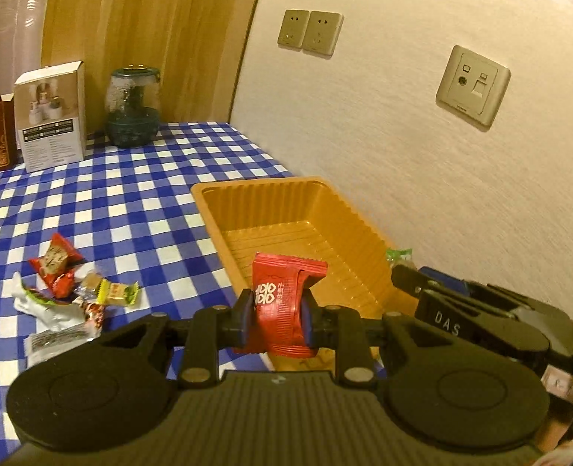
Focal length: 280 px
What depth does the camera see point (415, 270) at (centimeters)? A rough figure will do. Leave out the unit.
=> 19
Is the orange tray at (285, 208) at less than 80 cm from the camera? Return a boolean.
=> true
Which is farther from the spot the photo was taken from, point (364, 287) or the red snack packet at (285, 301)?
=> point (364, 287)
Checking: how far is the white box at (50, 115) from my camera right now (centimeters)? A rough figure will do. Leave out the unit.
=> 32
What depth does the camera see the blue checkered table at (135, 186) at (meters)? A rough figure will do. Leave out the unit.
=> 0.40
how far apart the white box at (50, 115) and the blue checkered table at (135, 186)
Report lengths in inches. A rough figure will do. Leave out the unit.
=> 9
